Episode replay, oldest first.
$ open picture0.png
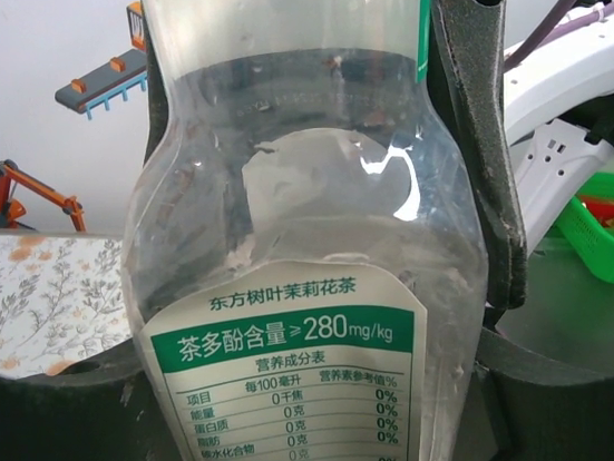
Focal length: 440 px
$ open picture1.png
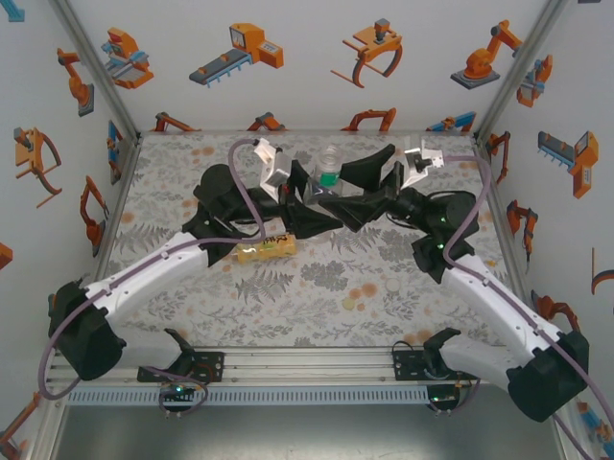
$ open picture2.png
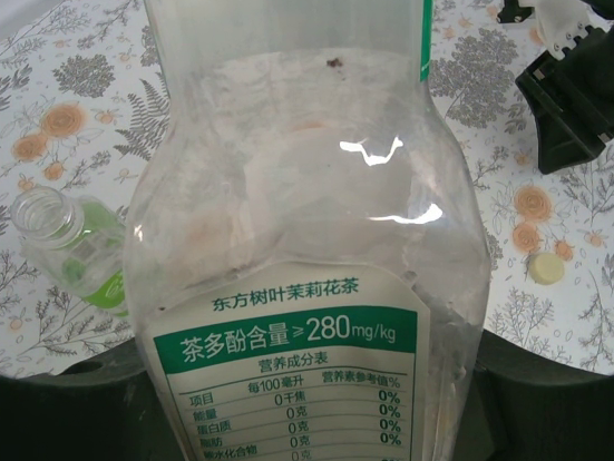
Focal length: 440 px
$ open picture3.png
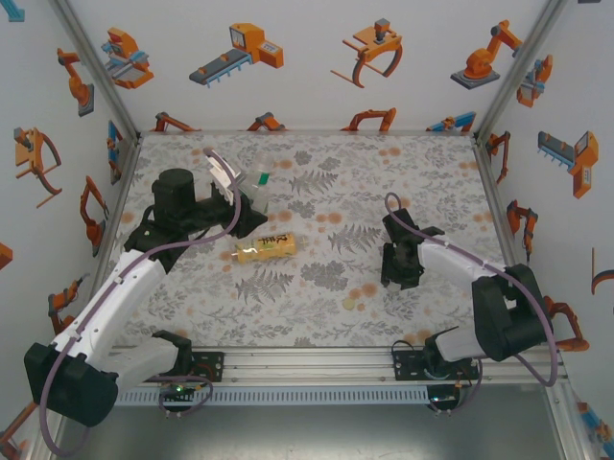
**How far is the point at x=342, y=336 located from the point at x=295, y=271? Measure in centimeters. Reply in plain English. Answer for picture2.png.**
About 1.4 cm apart.

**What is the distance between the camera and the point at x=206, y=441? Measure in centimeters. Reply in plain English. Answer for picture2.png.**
Looks like 7.8 cm.

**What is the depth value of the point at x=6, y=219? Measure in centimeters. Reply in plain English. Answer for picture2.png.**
Depth: 40.1 cm.

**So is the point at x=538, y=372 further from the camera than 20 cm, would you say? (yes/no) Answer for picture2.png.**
No.

